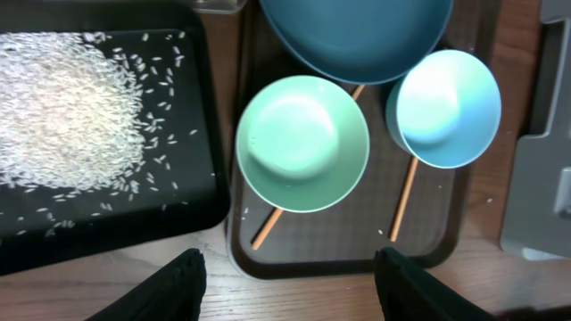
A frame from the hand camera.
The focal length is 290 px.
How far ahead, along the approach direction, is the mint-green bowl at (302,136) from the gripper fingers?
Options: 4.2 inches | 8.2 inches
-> 8.2 inches
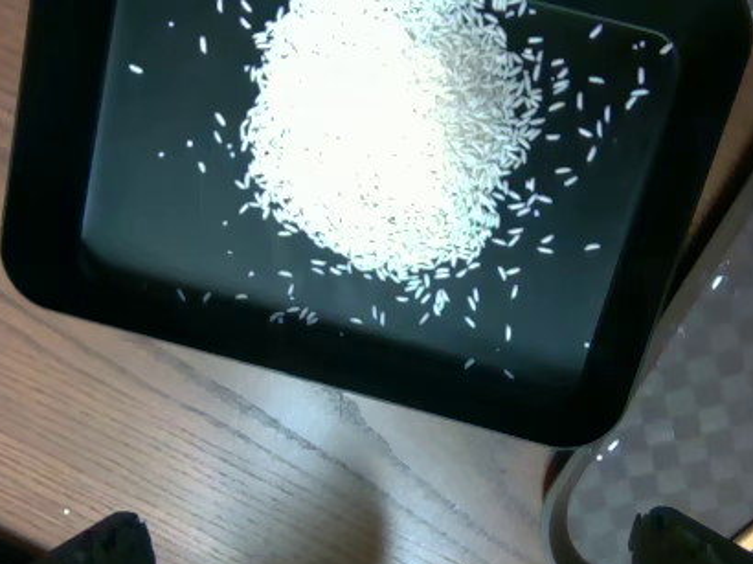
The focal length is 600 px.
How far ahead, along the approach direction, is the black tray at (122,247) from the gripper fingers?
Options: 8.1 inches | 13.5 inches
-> 8.1 inches
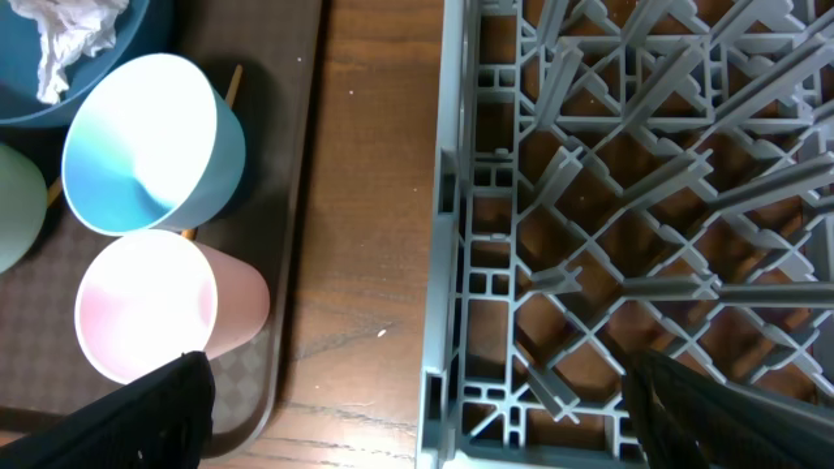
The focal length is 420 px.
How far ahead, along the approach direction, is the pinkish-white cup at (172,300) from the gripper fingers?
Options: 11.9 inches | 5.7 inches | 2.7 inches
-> 5.7 inches
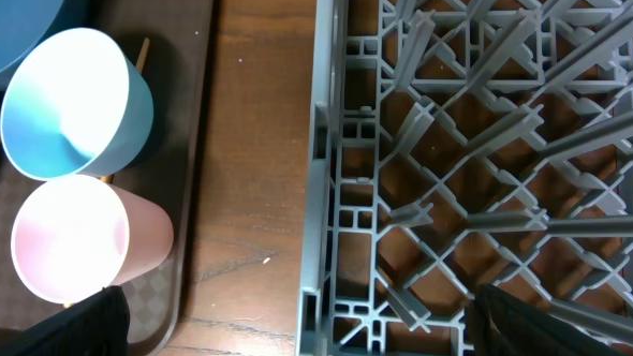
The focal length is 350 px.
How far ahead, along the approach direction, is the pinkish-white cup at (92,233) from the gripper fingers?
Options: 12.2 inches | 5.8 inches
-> 5.8 inches
